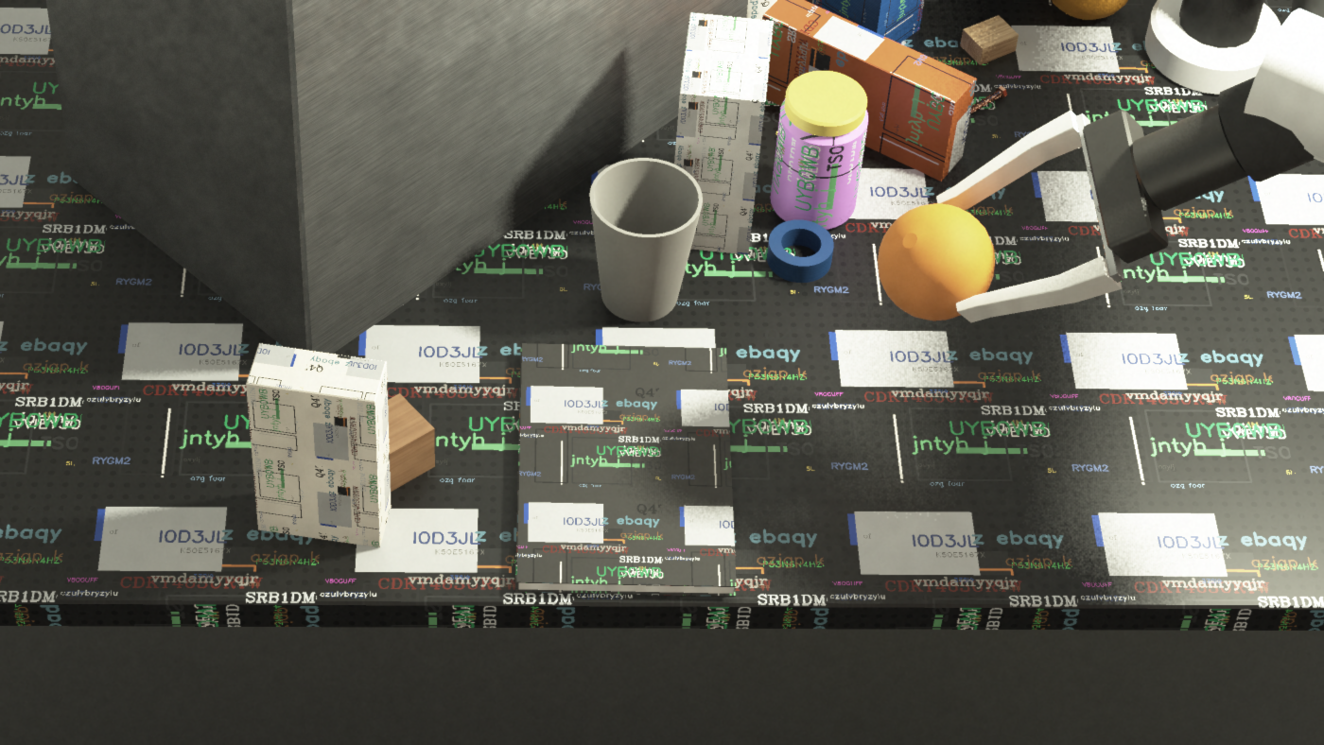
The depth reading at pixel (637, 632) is 2.9 m.
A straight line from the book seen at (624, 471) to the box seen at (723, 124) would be 0.3 m long.
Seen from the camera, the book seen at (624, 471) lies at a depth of 2.1 m.
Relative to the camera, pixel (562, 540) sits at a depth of 2.0 m.
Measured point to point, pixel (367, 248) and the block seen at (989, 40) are 0.6 m apart.
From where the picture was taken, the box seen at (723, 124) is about 2.1 m away.
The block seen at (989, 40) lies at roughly 2.4 m from the camera.
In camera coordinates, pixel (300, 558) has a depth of 2.0 m.
